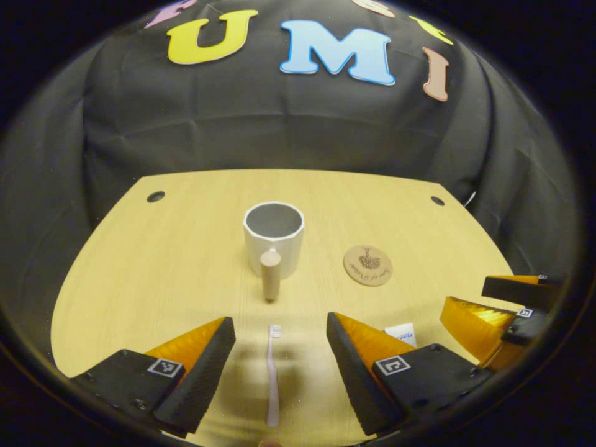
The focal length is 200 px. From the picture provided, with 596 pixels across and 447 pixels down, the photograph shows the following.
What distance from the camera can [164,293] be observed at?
231mm

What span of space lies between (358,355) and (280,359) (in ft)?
0.514

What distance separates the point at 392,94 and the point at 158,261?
79.1 cm

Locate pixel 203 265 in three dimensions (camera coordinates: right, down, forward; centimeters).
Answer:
(-15.0, 7.7, 28.6)

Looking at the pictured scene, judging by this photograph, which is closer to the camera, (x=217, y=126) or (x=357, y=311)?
(x=357, y=311)

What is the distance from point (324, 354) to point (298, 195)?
38.2cm

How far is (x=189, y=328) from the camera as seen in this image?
19.7 centimetres

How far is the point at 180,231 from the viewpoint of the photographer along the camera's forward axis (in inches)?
13.53

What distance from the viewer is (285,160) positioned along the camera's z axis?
59.6cm

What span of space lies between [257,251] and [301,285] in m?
0.092

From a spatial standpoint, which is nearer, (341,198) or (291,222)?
(291,222)

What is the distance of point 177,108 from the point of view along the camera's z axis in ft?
1.379

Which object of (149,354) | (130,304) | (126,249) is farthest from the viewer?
(126,249)

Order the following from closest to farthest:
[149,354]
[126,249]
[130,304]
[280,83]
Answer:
[149,354], [130,304], [126,249], [280,83]

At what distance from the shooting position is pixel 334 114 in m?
0.497

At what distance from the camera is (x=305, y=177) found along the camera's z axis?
548 mm

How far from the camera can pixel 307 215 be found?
411 mm

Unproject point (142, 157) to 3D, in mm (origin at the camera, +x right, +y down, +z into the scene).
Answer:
(-531, -270, 499)

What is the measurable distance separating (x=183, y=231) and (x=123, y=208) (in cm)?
25.7

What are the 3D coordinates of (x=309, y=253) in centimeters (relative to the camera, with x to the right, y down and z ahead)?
(2.0, 5.7, 32.9)

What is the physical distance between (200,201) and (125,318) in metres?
0.340

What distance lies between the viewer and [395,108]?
48.6 centimetres

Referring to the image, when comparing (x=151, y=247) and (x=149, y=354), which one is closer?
(x=149, y=354)
